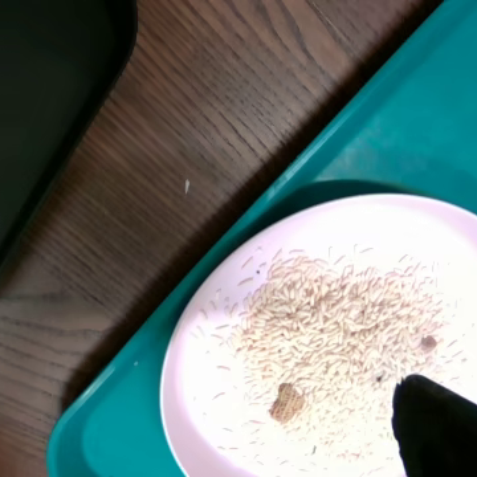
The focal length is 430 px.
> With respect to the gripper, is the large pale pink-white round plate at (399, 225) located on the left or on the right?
Right
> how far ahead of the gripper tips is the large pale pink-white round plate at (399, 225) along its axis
~10.2 centimetres
